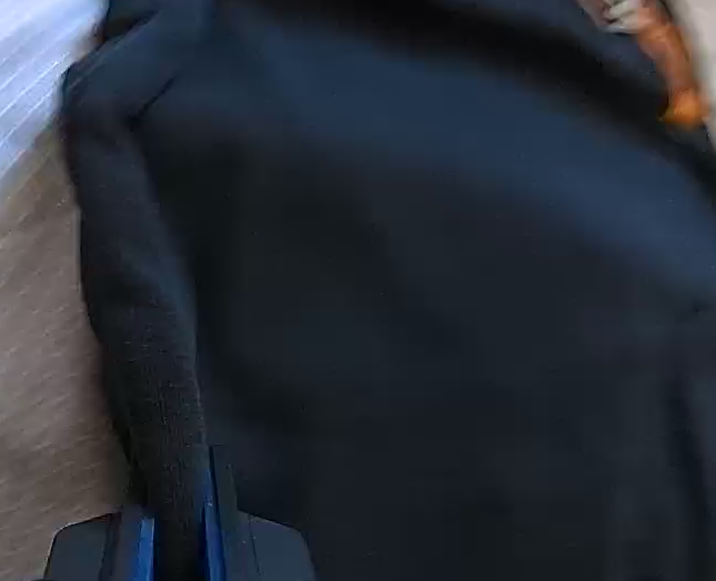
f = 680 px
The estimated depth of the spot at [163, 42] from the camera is 15.2 cm.
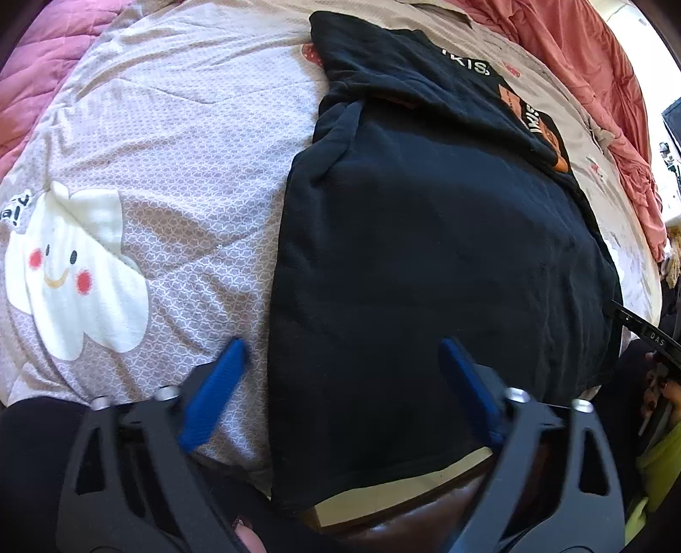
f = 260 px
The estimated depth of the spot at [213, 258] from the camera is 11.3 cm.
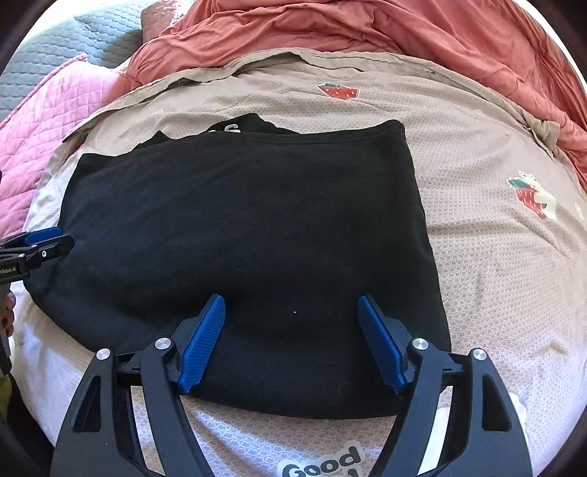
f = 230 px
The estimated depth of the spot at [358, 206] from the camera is 13.4 cm.
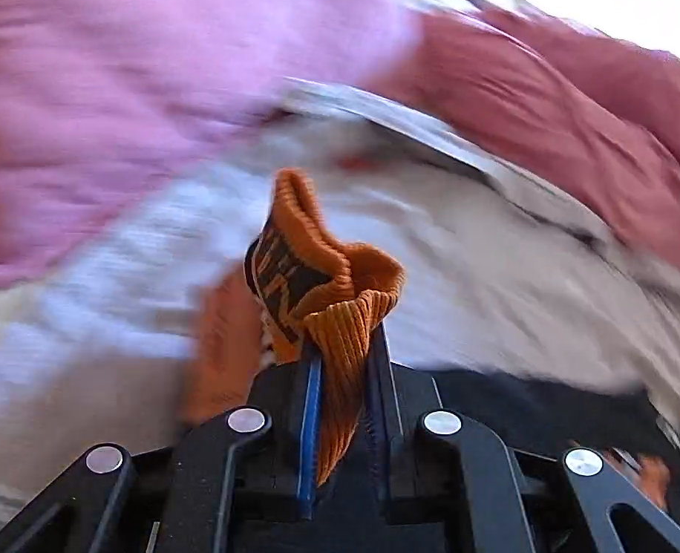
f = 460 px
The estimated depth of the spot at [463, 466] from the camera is 6.8 cm.
